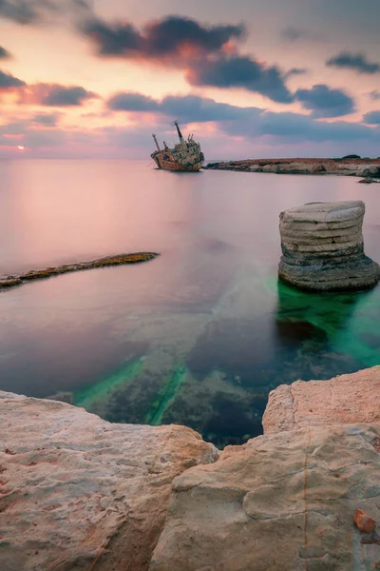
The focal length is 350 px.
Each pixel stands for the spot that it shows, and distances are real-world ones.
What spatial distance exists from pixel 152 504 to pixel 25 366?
9867 millimetres

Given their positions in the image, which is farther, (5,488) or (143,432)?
(143,432)

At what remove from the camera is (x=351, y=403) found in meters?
8.41

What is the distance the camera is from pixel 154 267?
25156mm

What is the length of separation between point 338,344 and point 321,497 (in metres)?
11.2

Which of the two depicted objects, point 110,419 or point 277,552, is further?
point 110,419

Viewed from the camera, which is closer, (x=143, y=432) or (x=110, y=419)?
(x=143, y=432)

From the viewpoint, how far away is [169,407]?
1055 centimetres

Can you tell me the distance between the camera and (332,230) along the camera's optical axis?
60.5 feet

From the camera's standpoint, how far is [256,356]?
1348cm

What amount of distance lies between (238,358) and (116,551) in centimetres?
962

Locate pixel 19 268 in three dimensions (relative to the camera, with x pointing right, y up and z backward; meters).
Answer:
(-12.02, 1.17, -24.55)

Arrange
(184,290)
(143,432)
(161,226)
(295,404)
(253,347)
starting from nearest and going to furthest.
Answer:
(143,432), (295,404), (253,347), (184,290), (161,226)

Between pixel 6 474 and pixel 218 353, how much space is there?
9.14 meters

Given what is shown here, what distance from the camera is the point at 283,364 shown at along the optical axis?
12.9 m

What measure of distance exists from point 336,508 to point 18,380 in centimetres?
1126

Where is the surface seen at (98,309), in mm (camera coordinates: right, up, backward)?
(-4645, -1228, -17641)

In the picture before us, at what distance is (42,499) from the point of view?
488 cm

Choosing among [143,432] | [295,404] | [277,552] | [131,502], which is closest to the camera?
[277,552]

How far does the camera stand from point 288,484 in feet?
14.1

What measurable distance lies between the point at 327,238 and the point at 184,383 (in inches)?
461

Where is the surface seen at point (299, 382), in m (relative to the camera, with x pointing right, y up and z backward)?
(3.31, -2.91, -10.50)

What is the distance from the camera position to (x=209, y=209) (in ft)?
179
